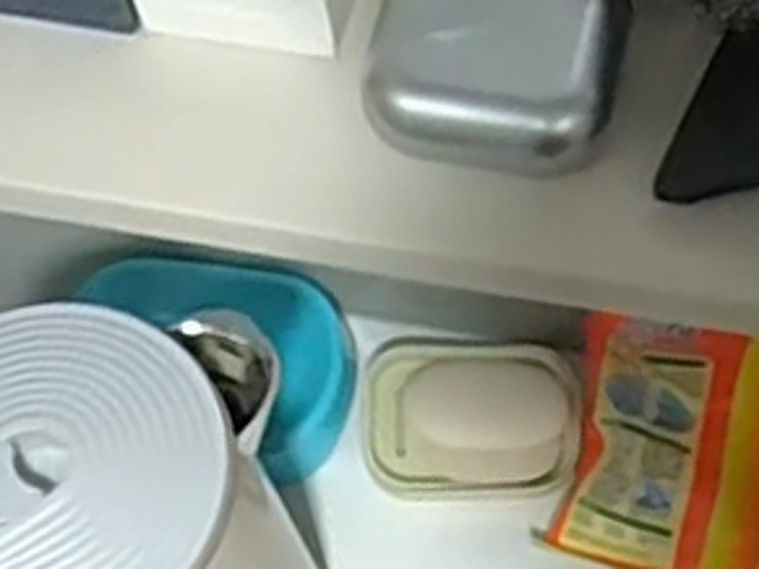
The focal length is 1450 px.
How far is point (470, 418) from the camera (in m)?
0.706
